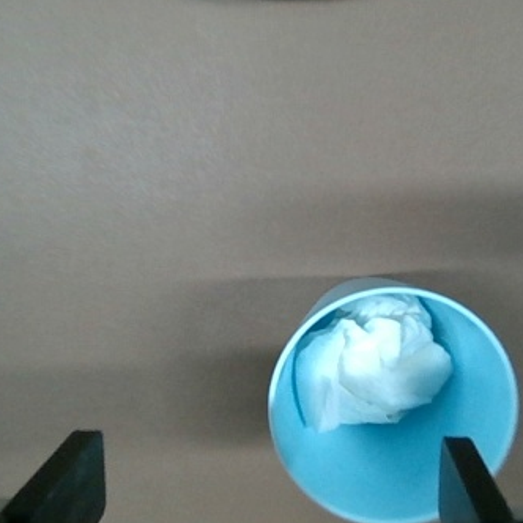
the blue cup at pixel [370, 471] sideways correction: 0.031 m right
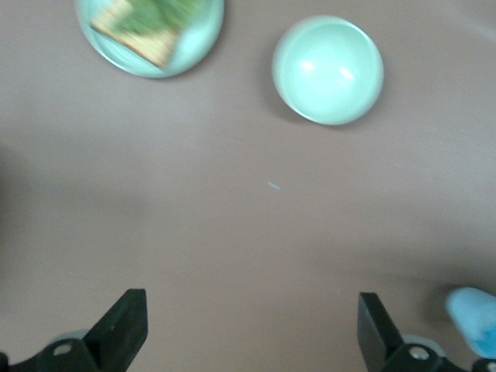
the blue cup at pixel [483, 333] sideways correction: 0.281 m right
